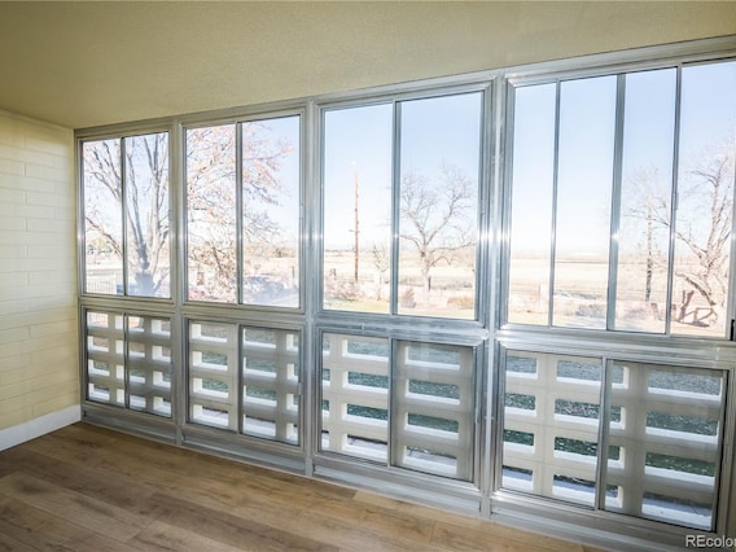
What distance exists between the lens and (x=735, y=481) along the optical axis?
1979mm

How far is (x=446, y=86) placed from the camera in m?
2.33

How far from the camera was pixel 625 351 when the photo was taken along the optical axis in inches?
82.9

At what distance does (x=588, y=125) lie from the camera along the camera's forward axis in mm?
2153

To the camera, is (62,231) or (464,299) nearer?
(464,299)

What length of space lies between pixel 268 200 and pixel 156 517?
217 centimetres

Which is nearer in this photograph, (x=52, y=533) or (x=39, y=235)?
(x=52, y=533)

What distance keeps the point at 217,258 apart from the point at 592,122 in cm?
268

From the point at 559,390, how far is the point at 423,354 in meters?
0.81

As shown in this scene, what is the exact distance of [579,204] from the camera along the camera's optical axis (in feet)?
7.17

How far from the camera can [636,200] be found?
2.10 metres

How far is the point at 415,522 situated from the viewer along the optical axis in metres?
2.27

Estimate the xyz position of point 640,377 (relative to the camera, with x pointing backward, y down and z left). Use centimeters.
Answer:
(-212, 56, -149)

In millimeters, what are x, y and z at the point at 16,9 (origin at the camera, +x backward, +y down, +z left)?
(-1630, -1184, 1566)

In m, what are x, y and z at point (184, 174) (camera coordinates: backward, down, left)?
(-3.01, -0.82, 1.48)

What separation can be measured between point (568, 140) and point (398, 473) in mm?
2294

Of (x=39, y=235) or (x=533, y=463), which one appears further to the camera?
(x=39, y=235)

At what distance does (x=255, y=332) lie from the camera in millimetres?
2897

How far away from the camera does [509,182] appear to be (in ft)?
7.43

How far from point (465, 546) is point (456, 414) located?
27.1 inches

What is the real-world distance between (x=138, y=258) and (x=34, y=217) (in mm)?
872
